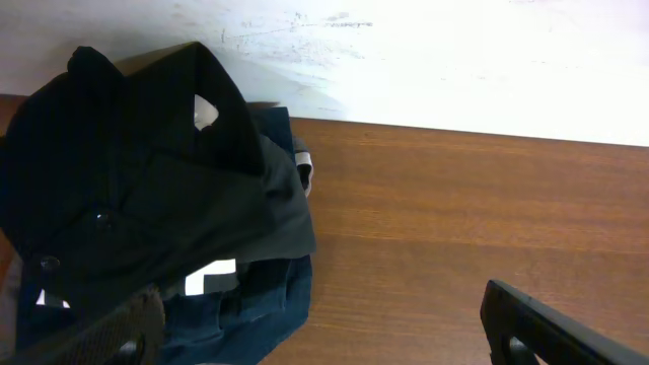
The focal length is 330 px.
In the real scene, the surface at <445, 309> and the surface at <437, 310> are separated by 1.0 centimeters, point to point.
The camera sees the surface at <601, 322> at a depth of 38.0 centimeters.
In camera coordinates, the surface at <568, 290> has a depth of 38.8 centimeters.
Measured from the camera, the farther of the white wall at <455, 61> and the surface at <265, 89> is the surface at <265, 89>.
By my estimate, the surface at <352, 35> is 27.9 centimeters from the camera.
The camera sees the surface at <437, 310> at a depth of 37.3 centimeters.
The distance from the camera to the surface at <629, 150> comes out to 44.8 centimeters.
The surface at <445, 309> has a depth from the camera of 37.4 centimeters.
